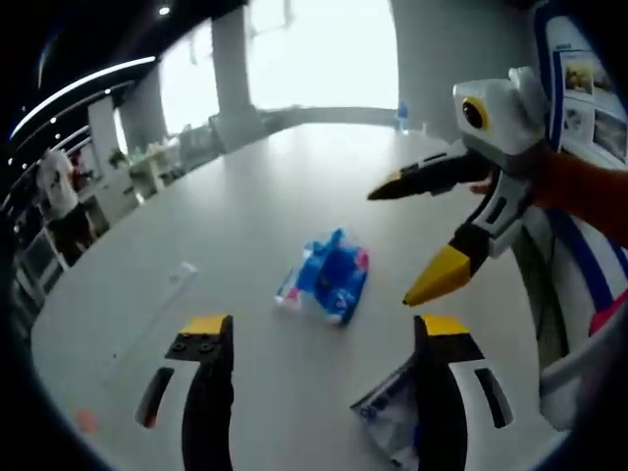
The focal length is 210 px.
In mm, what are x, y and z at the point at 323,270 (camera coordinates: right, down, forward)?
(1, 52, 271)

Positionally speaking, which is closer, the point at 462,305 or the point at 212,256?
the point at 462,305

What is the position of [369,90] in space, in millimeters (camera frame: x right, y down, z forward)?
(455, -1360, 1662)

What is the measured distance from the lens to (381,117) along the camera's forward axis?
172.1 cm

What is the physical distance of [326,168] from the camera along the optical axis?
0.671 metres

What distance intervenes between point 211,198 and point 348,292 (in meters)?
0.500

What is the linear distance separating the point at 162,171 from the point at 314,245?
272.2 centimetres

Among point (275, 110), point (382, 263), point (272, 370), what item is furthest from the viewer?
point (275, 110)

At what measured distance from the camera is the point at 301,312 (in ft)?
0.834

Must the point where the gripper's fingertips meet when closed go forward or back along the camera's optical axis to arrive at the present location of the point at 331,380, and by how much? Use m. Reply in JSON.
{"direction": "forward", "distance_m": 0.055}

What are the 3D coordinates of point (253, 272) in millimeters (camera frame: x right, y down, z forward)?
(-110, 66, 315)

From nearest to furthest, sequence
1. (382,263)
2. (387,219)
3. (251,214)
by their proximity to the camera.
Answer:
(382,263) < (387,219) < (251,214)

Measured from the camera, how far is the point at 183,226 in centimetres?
44.1

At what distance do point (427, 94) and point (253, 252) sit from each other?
2.007 metres

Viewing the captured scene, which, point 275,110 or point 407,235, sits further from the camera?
point 275,110

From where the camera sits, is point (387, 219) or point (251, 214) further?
point (251, 214)

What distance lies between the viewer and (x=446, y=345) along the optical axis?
0.250 feet

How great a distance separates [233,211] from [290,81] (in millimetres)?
2145

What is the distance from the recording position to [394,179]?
0.675 ft

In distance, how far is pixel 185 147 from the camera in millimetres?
1886

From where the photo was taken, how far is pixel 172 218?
48.4 cm

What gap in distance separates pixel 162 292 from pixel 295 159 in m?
0.657

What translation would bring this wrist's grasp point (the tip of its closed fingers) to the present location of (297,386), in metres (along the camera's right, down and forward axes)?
(-0.024, 0.114, 0.050)

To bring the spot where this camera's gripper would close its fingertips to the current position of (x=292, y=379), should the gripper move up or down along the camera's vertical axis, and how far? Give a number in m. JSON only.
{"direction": "down", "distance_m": 0.110}

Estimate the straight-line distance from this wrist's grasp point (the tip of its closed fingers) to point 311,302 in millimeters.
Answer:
112

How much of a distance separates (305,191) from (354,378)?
44.5cm

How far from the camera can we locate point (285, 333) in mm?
230
